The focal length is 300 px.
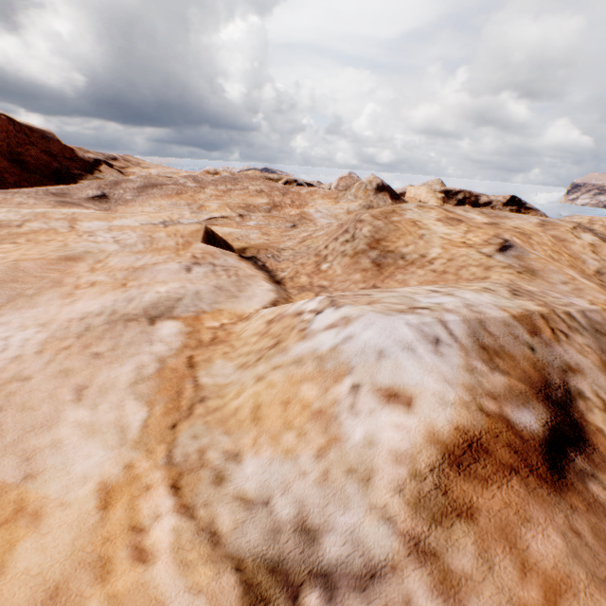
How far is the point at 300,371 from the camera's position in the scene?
9.40ft

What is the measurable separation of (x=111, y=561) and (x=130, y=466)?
63 cm

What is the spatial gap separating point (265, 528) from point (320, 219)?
61.1 feet

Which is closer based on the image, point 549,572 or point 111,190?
point 549,572

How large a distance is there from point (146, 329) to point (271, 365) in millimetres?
2179

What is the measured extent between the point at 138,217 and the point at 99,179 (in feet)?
92.9

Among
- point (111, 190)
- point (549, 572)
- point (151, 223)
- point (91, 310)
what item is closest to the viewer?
point (549, 572)

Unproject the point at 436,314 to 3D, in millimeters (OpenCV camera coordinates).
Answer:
(1351, 120, 3076)

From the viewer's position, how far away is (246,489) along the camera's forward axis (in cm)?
242

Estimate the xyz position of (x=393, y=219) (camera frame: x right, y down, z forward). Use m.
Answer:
(2.18, -2.02, 7.29)

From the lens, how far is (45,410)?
2928mm

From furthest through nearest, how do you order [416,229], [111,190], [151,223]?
[111,190], [151,223], [416,229]

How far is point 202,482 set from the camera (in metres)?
2.44

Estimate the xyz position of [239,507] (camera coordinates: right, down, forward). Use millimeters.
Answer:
(-491, 1567, 2326)

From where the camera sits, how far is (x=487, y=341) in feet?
10.0

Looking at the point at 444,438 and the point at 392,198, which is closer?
the point at 444,438

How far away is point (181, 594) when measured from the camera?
6.39 ft

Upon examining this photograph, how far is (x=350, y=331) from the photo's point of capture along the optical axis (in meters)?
3.00

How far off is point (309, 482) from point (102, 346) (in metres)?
3.08

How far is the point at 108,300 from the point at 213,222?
11.4m

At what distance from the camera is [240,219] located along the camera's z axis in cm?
1728

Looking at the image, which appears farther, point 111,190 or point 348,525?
point 111,190

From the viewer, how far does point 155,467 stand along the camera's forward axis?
2.50 meters
